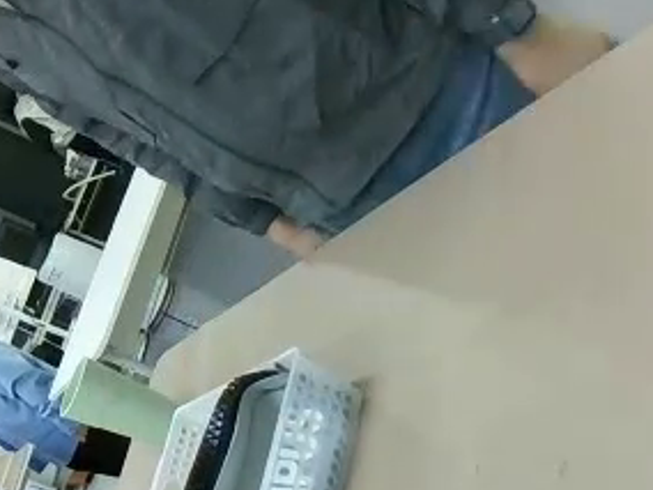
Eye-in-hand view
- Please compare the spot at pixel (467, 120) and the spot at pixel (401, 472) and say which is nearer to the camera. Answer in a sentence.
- Between the spot at pixel (467, 120) and the spot at pixel (401, 472), the one more in the foreground is the spot at pixel (401, 472).
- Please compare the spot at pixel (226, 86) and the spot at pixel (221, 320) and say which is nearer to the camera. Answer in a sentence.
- Between the spot at pixel (226, 86) and the spot at pixel (221, 320), the one more in the foreground is the spot at pixel (226, 86).
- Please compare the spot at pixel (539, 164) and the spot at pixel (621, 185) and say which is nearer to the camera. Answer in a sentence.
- Between the spot at pixel (539, 164) and the spot at pixel (621, 185), the one more in the foreground is the spot at pixel (621, 185).
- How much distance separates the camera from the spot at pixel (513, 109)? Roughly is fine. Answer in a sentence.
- The spot at pixel (513, 109) appears at a camera distance of 80cm.
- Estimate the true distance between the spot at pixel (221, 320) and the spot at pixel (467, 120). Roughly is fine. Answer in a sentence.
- The straight-line distance between the spot at pixel (221, 320) and the spot at pixel (467, 120) is 47cm.
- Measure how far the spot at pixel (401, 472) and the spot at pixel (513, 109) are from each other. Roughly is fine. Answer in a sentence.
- The spot at pixel (401, 472) and the spot at pixel (513, 109) are 39cm apart.
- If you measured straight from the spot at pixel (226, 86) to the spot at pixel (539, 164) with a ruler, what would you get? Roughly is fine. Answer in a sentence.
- Measured in 3D, the distance from the spot at pixel (226, 86) to the spot at pixel (539, 164) is 32cm.
